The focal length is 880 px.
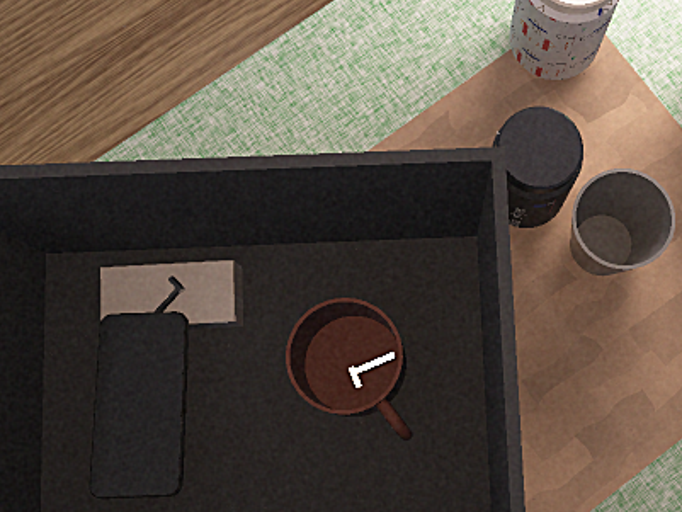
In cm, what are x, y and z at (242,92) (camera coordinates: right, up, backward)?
(-8.8, 14.9, -83.9)

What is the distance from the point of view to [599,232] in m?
0.771

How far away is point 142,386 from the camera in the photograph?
2.410ft

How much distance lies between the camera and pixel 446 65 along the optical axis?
0.824 metres

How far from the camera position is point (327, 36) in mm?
842

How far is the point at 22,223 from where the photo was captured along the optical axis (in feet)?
2.354

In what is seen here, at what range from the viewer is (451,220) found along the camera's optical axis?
0.726 m

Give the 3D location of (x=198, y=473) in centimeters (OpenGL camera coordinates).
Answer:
(-12.1, -18.7, -76.7)

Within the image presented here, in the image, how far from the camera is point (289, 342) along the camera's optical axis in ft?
2.283

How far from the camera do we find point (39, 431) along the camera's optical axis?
0.785 meters

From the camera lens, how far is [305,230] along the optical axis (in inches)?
29.63

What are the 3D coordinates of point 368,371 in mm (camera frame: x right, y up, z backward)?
(24, -100, -761)

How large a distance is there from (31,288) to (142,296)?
96 millimetres
